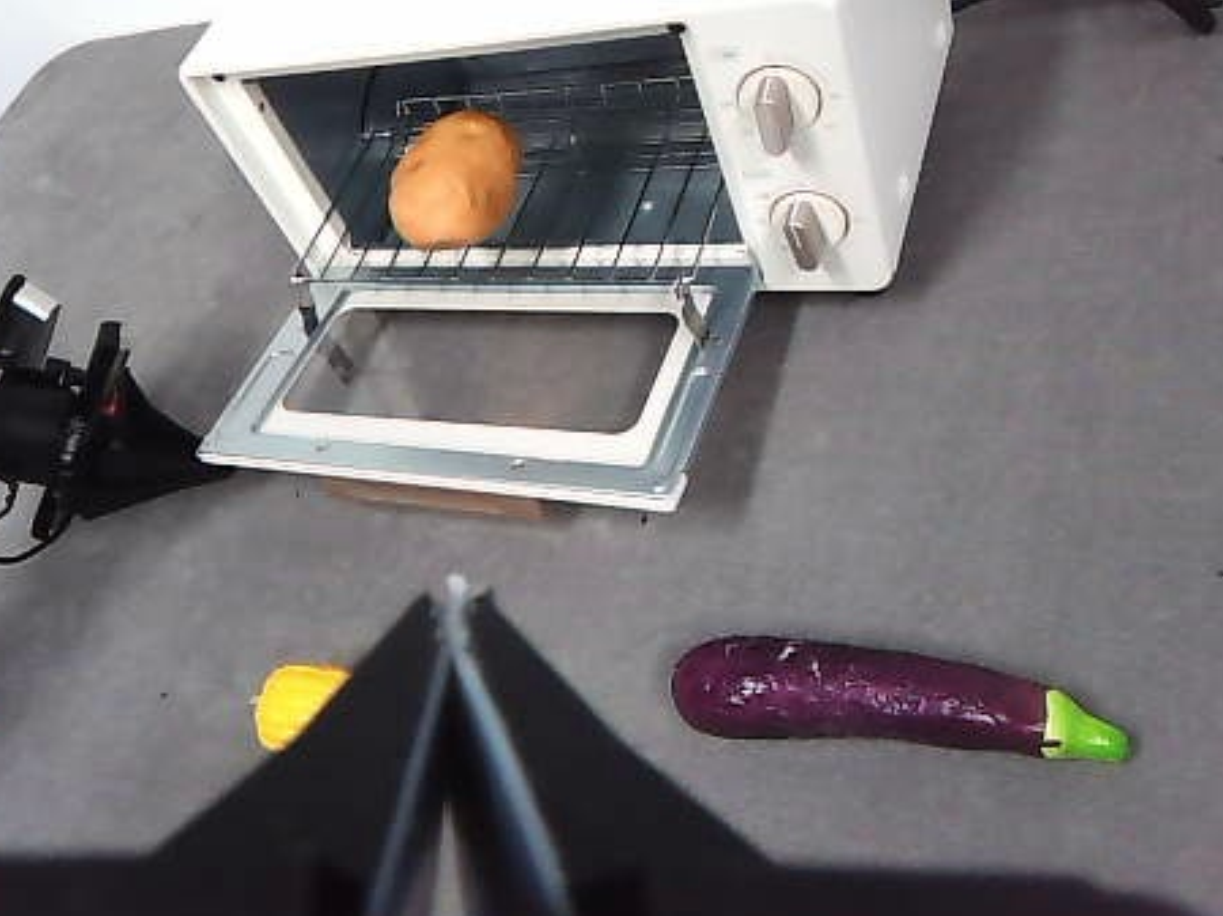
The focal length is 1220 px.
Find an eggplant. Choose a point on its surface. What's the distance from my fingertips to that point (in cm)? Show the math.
Where the fingertips would meet: pixel (461, 621), depth ≈ 13.4 cm
Eggplant: pixel (732, 686), depth ≈ 50.3 cm
Forward = object depth − fingertip depth = 50.3 − 13.4 = 36.9 cm
Right of the fingertips ≈ 11.1 cm
Down from the fingertips ≈ 9.8 cm
Straight-line distance = √(forward² + right² + down²) = √(36.9² + 11.1² + 9.8²) = 39.8 cm
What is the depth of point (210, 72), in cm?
65.4
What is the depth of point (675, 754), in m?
0.533
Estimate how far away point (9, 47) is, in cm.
122.8
